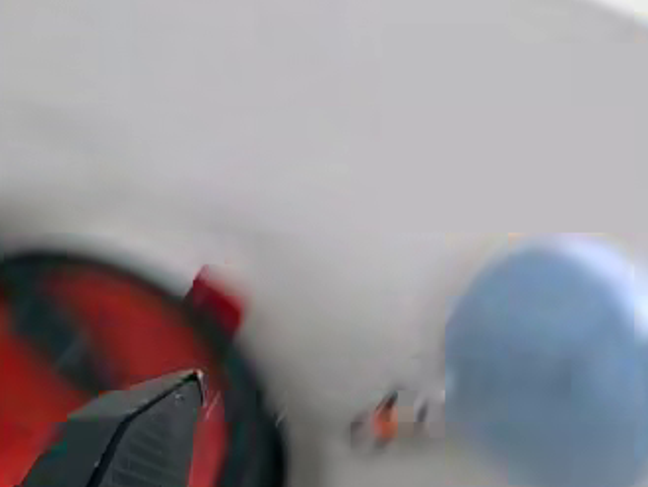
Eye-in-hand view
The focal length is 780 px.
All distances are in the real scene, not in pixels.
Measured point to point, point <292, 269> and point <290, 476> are 8 centimetres apart.
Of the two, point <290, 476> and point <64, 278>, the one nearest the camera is point <290, 476>.
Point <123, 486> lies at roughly 8 centimetres from the camera.
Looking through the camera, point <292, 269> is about 28 centimetres away.
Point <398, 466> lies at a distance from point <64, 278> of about 13 centimetres.
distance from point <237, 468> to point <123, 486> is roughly 16 centimetres
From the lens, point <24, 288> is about 24 centimetres away.
